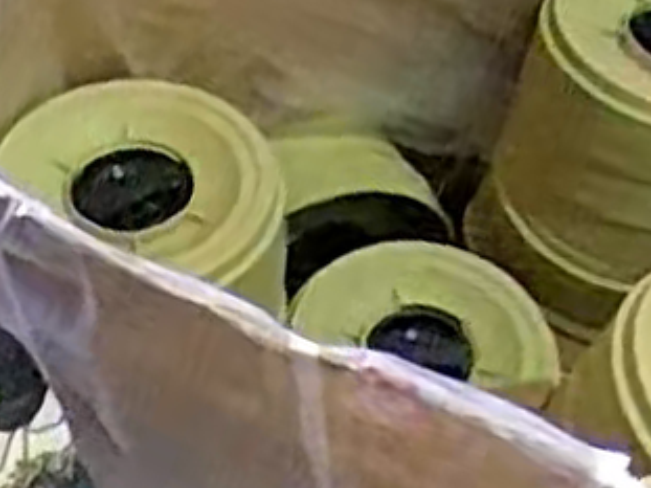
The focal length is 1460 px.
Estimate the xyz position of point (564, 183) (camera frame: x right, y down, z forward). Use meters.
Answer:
(0.146, -0.037, 0.909)

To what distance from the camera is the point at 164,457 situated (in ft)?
1.129

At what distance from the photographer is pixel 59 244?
0.324 metres

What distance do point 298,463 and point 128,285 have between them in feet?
0.177

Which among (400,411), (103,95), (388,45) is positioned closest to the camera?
(400,411)

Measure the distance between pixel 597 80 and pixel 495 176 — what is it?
0.122 meters

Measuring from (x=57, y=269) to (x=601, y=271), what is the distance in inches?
25.25

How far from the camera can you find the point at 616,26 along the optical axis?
86.6 cm

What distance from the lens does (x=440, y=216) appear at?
960mm

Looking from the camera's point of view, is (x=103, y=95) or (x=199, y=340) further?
(x=103, y=95)

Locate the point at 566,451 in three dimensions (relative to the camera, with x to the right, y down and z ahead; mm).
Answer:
(48, 42, 300)

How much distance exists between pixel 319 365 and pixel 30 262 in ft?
0.240

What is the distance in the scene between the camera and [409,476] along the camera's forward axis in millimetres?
311

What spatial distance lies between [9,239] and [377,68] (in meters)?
0.592

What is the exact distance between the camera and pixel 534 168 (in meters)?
0.919

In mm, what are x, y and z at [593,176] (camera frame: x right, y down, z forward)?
(160, -40, 892)

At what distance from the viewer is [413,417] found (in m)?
0.303

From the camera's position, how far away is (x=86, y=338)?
0.336 m

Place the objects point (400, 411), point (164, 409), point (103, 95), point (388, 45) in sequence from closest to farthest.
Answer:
point (400, 411) < point (164, 409) < point (103, 95) < point (388, 45)

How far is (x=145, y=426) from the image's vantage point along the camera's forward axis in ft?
1.123

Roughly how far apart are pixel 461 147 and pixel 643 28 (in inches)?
6.10

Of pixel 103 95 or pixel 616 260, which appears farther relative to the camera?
pixel 616 260

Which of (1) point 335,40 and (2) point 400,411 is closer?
(2) point 400,411
